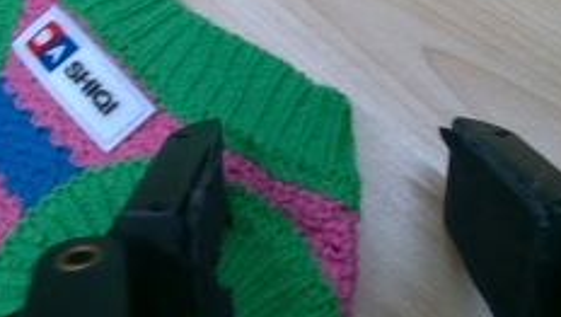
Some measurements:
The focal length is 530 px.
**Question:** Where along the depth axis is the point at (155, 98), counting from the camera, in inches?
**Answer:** about 4.0 in

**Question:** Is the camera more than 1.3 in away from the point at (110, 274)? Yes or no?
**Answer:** yes

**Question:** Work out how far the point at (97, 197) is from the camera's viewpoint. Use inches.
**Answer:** about 3.7 in

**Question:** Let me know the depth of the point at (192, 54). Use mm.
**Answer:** about 106 mm

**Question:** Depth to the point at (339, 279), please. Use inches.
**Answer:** about 3.5 in

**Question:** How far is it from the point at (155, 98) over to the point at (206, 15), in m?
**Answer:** about 0.041 m

